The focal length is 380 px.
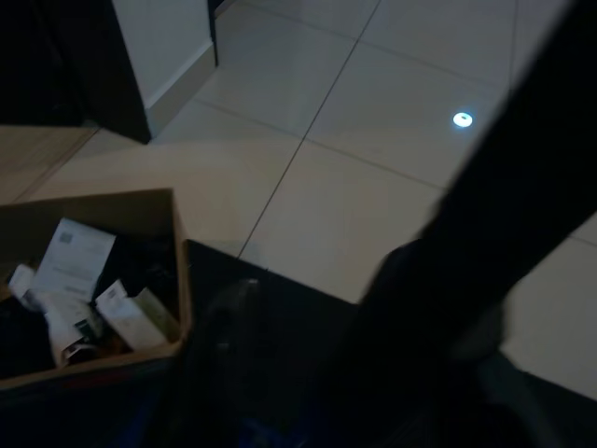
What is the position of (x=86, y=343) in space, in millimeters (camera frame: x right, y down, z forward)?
(-303, 170, 545)

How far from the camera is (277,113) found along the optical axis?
96.7 cm

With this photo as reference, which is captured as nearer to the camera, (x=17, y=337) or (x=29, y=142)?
(x=17, y=337)

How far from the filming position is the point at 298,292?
70.7cm

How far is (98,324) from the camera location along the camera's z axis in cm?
57.5

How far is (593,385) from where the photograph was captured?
66.3cm

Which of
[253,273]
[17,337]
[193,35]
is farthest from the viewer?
[193,35]

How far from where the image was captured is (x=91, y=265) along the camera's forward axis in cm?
60.3

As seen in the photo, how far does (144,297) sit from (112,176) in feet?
1.169

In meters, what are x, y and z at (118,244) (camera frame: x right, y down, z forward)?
(-0.303, 0.033, 0.644)

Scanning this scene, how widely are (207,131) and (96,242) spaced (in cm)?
40.4

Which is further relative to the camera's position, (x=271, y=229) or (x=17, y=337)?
(x=271, y=229)

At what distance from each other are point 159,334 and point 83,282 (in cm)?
15.3

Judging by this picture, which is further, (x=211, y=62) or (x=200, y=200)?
(x=211, y=62)

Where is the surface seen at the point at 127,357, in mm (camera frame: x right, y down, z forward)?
(-217, 169, 486)

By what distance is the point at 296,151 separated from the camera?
902mm

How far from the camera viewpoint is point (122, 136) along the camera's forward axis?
879mm

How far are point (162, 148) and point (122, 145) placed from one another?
0.091 meters

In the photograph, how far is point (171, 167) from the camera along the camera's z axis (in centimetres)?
84.3

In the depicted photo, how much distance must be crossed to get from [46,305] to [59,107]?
50.3 cm

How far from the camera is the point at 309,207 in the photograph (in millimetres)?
819

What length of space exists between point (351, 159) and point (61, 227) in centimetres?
61.2

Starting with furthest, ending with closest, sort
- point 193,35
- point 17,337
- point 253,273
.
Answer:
1. point 193,35
2. point 253,273
3. point 17,337
